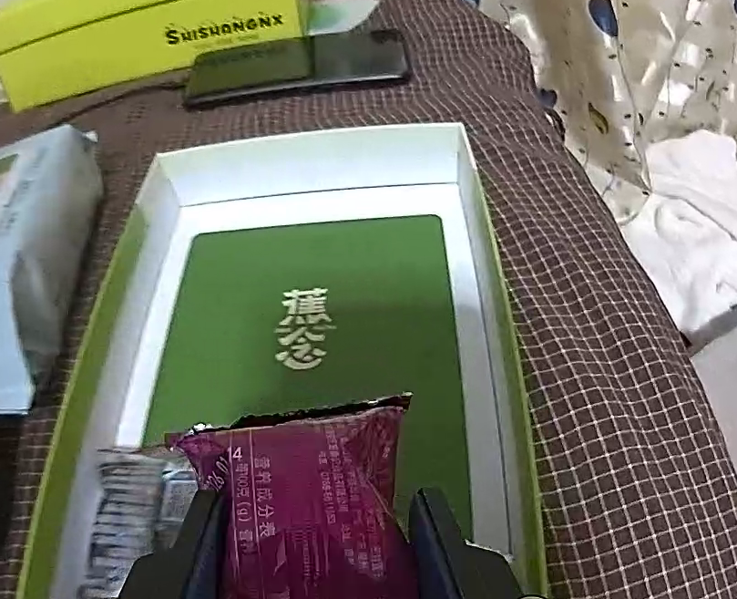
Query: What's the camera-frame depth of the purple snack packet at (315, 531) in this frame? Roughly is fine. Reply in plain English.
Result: It's 0.10 m away.
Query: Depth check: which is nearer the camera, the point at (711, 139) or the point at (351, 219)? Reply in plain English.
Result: The point at (351, 219) sits closer.
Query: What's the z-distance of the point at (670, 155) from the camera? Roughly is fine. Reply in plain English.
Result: Somewhere near 0.65 m.
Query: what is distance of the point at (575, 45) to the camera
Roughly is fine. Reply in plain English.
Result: 0.50 m, roughly.
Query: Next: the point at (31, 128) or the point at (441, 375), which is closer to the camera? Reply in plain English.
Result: Going with the point at (441, 375).
